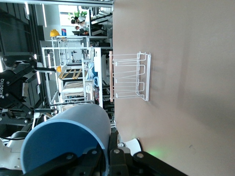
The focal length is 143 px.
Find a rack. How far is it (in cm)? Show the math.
Position in the image: (128, 77)
Endpoints: (130, 98), (132, 54)
Span in pixels = sqrt((132 - 130)^2 + (98 - 54)^2) = 44 px
Physical span: about 29.1 cm
Distance from the camera = focal length * physical span / span in pixels = 143 * 29.1 / 44 = 94.6 cm
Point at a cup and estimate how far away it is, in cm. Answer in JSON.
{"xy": [66, 136], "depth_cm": 18.4}
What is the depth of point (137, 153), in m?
0.114
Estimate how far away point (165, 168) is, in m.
0.095
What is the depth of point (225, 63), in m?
0.320
